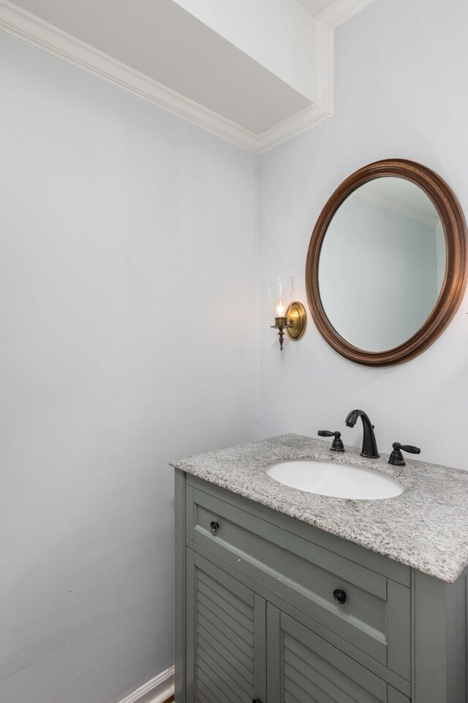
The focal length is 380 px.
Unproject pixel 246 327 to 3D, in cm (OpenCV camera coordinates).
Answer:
(6, -12, 193)

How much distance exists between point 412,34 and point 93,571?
7.26 ft

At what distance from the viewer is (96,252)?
4.60 feet

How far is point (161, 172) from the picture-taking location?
5.23 feet

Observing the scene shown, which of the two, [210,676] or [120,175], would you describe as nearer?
[210,676]

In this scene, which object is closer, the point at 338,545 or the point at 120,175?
the point at 338,545

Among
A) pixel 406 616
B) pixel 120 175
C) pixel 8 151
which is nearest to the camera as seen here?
pixel 406 616

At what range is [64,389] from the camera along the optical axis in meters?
1.32

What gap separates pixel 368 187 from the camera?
1.47 metres

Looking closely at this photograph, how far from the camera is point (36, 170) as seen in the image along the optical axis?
127cm

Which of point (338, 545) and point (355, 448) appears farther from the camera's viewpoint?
point (355, 448)

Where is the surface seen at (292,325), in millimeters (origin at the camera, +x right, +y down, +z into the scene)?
(270, -120, 1762)

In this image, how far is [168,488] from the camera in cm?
158

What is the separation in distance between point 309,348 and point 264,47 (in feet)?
3.88

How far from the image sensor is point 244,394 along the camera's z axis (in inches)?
75.3

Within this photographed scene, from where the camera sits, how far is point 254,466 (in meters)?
1.28

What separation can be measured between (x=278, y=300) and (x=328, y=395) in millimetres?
473

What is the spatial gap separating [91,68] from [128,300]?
0.85 m

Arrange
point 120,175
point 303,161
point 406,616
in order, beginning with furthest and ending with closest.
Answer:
point 303,161 > point 120,175 > point 406,616

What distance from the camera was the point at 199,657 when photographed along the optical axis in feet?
4.21

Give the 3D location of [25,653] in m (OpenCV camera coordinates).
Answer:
(-0.66, 0.96, 1.21)

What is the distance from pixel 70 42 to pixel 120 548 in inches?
71.9

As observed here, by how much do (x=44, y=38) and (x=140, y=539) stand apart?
5.97ft
